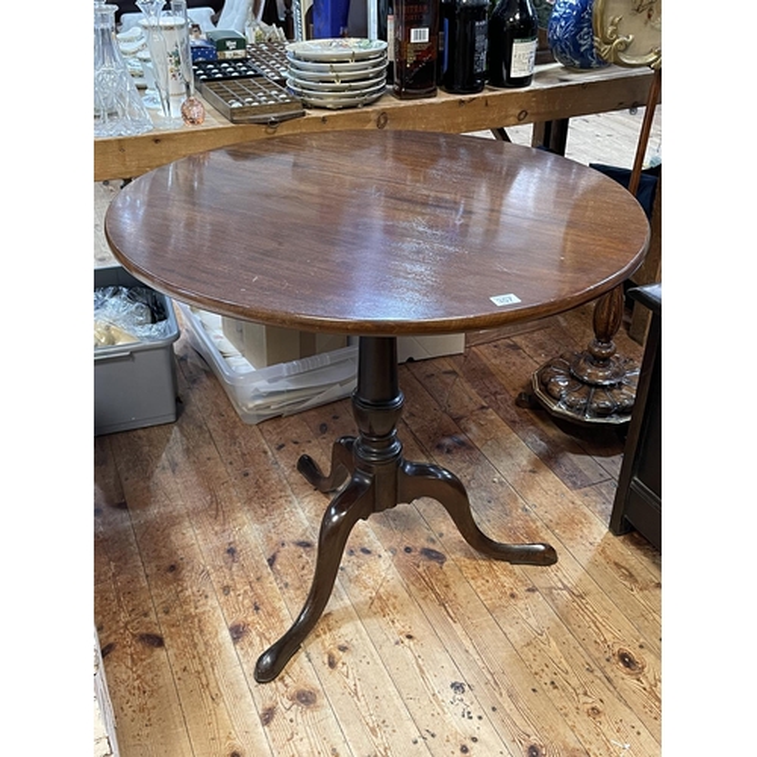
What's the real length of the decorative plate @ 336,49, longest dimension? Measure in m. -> 0.20
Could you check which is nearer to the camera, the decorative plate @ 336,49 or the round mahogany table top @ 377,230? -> round mahogany table top
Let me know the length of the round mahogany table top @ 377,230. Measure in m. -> 0.89
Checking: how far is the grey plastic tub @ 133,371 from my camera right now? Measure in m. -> 2.82
